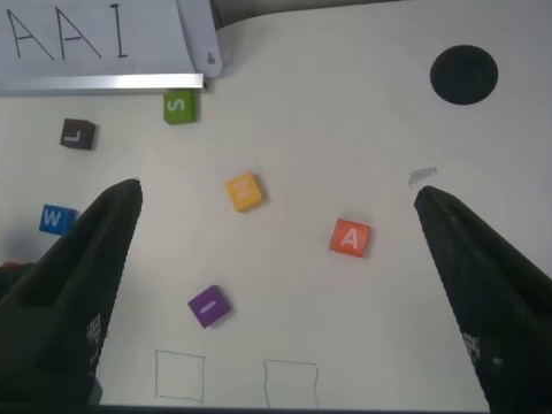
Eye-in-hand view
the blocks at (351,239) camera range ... 34.5cm
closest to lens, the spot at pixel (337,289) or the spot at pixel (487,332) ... the spot at pixel (487,332)
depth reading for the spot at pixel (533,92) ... 35.8cm
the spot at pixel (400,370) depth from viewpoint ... 34.2cm
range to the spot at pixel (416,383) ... 33.9cm
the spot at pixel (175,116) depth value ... 37.8cm
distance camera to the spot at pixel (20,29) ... 35.3cm
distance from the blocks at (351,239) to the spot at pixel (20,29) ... 38.4cm
